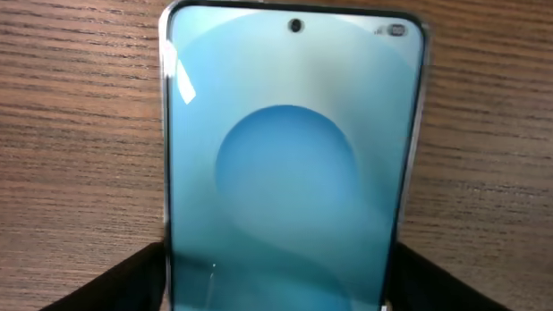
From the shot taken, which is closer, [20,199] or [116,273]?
[116,273]

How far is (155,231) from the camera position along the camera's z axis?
0.322 feet

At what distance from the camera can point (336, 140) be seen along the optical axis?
8.1 cm

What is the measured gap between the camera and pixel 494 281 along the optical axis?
101 mm

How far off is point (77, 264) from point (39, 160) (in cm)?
3.8

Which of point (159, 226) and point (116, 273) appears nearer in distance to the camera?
point (116, 273)

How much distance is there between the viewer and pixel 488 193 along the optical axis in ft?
0.31

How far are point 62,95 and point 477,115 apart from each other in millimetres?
129

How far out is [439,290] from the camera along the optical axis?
6.6 centimetres

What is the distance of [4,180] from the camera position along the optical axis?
0.10 metres

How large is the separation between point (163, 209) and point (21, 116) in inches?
2.06

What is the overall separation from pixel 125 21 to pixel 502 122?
11.9 centimetres

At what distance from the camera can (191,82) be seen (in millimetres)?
78

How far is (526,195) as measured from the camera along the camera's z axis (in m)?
0.10

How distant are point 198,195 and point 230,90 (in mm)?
31

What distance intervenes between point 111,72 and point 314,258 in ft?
0.27

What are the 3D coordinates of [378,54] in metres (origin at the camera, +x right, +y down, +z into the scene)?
(0.027, -0.027, 0.077)

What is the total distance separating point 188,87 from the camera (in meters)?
0.08

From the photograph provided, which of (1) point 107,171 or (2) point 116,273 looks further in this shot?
(1) point 107,171

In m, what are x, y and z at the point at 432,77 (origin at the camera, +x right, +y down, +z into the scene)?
(0.047, -0.024, 0.087)

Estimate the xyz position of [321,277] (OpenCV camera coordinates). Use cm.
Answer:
(1.4, 3.8, 9.0)
